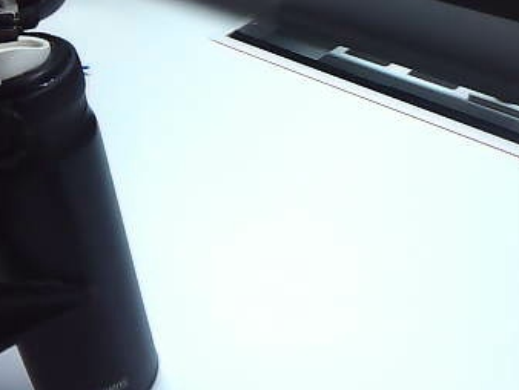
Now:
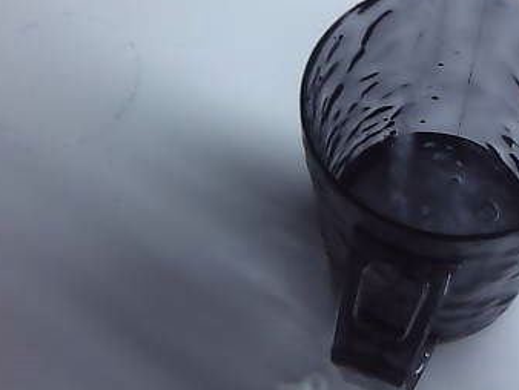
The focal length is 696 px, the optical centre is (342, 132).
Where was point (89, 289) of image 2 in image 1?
out of view
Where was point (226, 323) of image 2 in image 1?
out of view
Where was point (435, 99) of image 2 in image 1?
out of view
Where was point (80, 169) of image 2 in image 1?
out of view
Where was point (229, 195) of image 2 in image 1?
out of view
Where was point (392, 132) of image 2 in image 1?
out of view
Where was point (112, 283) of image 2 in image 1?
out of view
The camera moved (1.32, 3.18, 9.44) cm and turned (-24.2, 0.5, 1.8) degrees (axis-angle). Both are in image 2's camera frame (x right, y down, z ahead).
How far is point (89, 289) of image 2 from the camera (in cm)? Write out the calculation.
Match in image 1: out of view, so can't triangulate
Estimated depth ~ 25.2 cm
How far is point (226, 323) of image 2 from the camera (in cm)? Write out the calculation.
Match in image 1: out of view, so can't triangulate
Estimated depth ~ 24.4 cm
